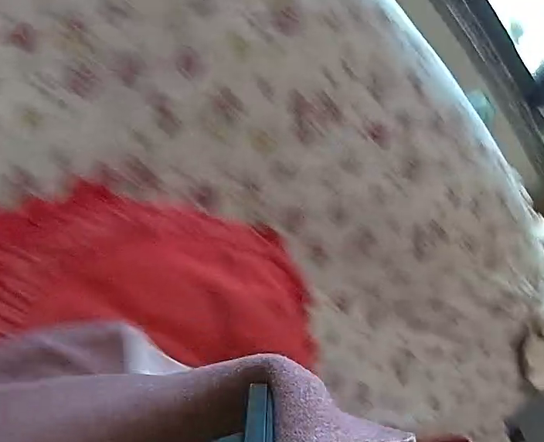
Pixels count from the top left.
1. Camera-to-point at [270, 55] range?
Its depth is about 0.479 meters.
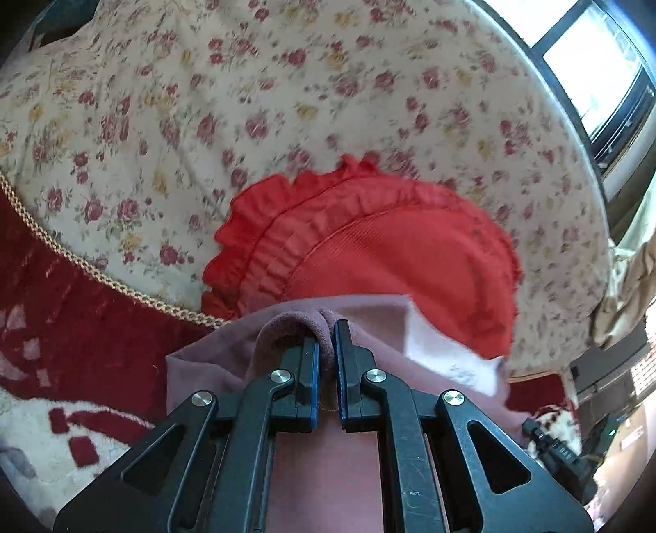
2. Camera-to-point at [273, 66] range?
Its depth is about 0.224 meters.
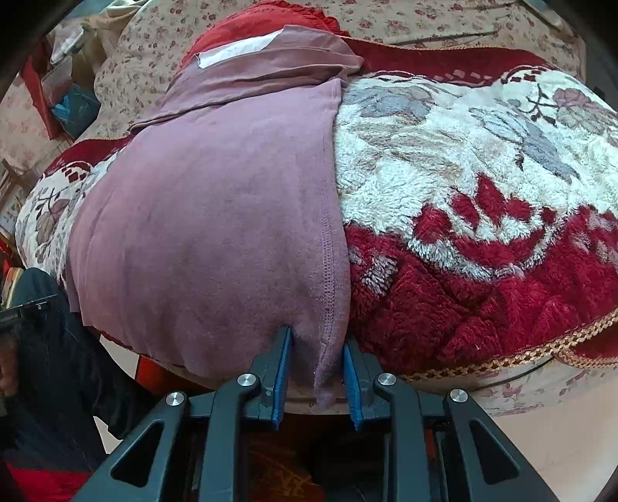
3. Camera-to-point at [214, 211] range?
Its depth is about 0.146 meters.
